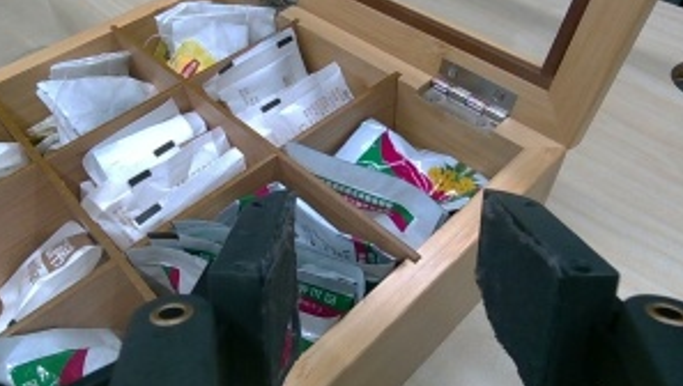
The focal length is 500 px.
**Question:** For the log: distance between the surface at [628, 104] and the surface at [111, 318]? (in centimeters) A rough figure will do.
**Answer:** ~32 cm

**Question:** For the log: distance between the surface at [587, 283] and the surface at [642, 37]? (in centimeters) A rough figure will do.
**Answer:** ~38 cm

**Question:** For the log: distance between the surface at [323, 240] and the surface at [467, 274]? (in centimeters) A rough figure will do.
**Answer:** ~6 cm

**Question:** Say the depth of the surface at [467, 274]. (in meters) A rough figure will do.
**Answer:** ~0.19 m

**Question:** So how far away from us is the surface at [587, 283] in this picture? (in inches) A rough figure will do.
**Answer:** ~3 in

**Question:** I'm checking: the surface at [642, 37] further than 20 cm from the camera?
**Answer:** yes

